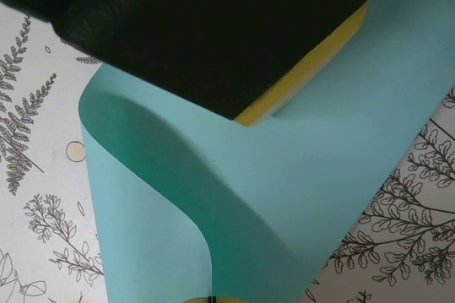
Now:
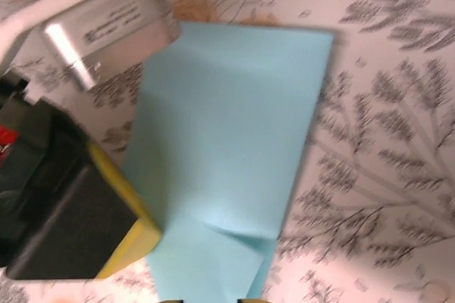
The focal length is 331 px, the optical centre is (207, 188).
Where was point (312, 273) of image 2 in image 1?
[368, 295]
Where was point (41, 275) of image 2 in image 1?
moved
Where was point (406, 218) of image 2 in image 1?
out of view
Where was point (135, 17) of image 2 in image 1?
moved
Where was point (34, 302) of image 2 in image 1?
out of view
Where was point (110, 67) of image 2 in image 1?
moved
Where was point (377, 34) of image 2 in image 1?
out of view
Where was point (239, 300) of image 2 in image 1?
on the gripper
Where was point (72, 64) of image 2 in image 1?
moved
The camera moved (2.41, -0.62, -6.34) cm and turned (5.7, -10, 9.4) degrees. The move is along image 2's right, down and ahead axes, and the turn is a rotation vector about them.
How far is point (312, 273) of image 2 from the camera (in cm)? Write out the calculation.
Same point in image 1: (368, 295)
Lens distortion: small
Without the rotation = (368, 295) rotated by (-5.7, 10, -9.4) degrees = (476, 310)
Parallax in x = 476 − 312 = 164 px
Pixels from centre = 476 − 207 = 269 px
Depth = (focal length × move right − pixels from centre × move ahead) / parallax = (331 × 2.41 − 269 × (-6.34)) / 164 = (797.71 − (-1705.46)) / 164 = 2503.17 / 164 = 15.3 cm
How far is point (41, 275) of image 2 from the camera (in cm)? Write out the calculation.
Same point in image 1: it moved, so can't triangulate
Estimated depth ≈ 13.6 cm
